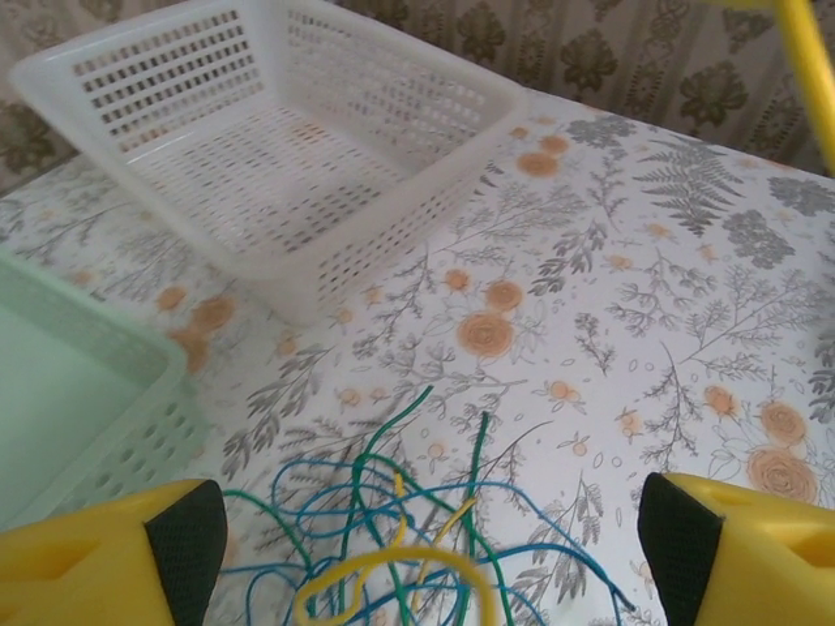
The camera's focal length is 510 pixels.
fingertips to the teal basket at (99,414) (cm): 31.1
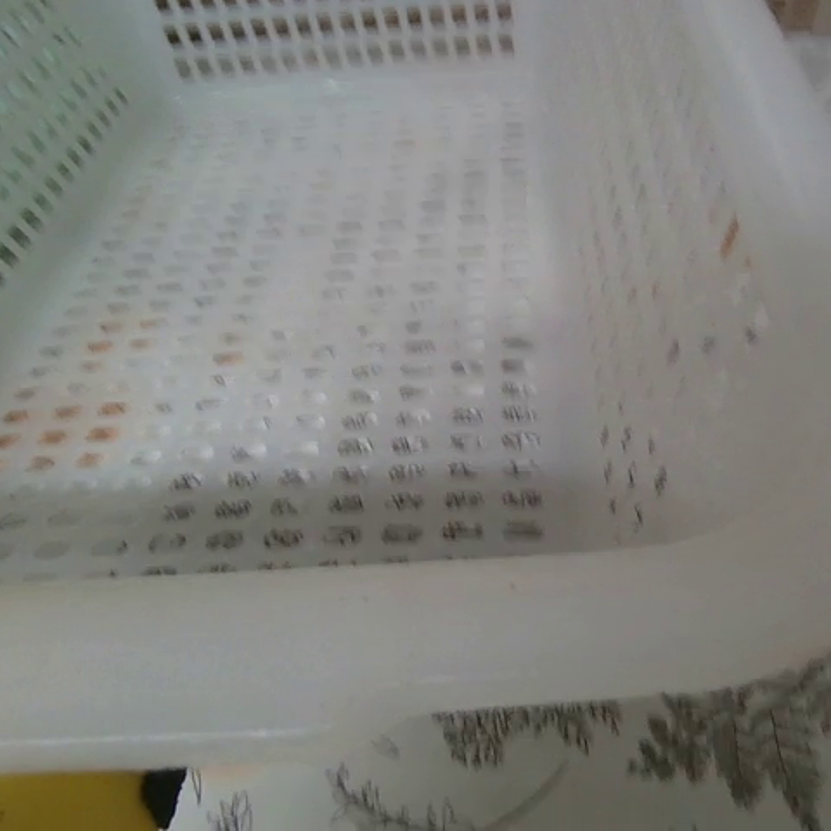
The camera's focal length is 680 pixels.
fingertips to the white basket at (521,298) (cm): 15.8
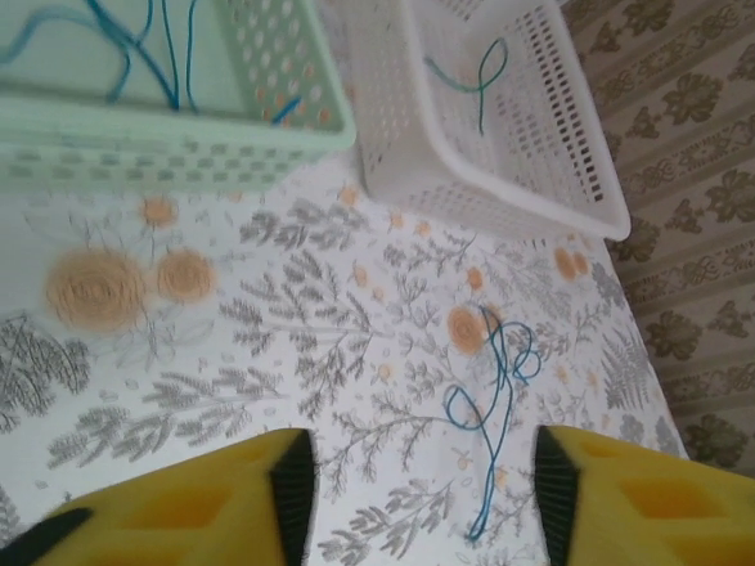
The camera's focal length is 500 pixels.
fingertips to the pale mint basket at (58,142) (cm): 19.0
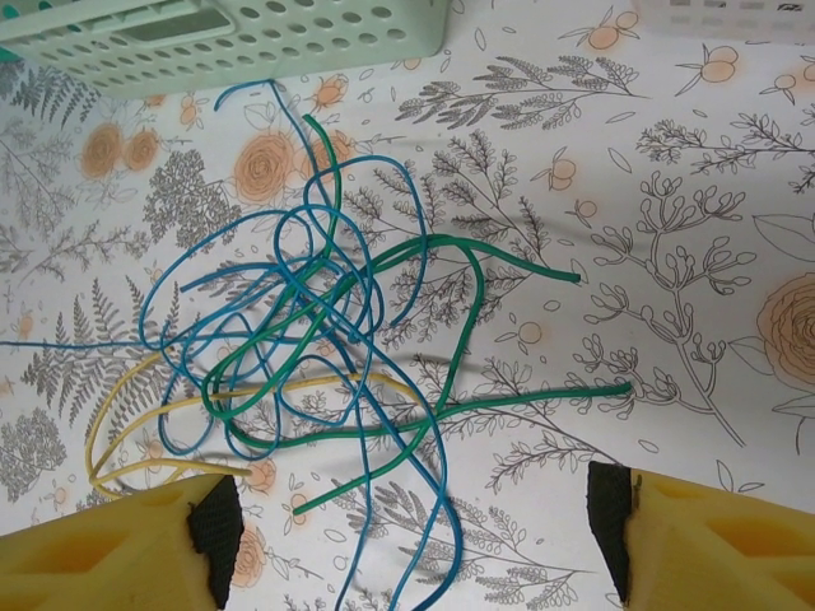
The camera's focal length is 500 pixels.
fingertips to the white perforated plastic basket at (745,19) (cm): 21.0
